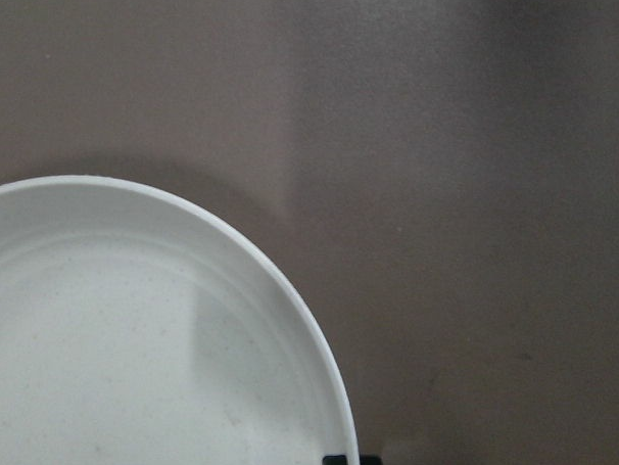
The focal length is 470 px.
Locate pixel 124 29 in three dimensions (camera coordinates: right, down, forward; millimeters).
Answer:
(-75, -83, 191)

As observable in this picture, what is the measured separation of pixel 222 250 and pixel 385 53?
0.096 metres

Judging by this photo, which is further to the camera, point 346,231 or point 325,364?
point 346,231

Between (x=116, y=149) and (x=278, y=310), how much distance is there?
94 millimetres

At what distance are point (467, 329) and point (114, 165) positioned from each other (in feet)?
0.498

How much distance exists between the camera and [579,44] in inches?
6.71

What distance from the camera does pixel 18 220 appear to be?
6.75 inches

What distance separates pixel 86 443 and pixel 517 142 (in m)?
0.197

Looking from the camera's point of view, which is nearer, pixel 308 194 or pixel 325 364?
pixel 325 364

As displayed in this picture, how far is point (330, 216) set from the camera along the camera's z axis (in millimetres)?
181

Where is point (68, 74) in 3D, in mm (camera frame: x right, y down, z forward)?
(-99, -65, 194)

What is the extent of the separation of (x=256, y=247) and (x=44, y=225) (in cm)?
7.8

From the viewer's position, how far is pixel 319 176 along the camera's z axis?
18.1 centimetres

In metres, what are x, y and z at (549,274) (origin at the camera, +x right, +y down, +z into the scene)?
(0.087, 0.015, 0.171)

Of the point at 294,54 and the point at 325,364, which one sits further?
the point at 294,54

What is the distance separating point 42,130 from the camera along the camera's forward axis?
0.195m

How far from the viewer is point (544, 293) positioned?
0.562ft

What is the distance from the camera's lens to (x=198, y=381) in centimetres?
17.9

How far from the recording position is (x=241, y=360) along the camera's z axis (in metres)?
0.177

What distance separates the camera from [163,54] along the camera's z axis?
0.189 meters

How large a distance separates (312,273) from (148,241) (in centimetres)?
6.2
